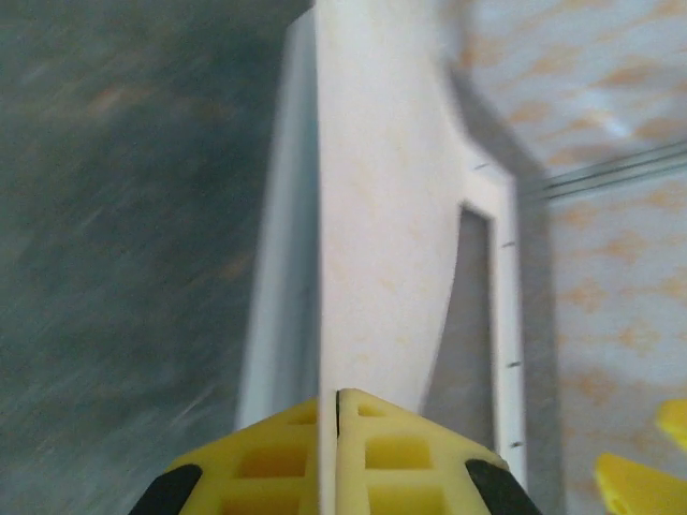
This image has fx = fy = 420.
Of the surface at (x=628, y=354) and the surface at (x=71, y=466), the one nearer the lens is the surface at (x=71, y=466).
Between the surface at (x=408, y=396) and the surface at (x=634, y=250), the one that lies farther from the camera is the surface at (x=634, y=250).
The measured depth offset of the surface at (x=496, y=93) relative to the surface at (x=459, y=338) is 13 cm.
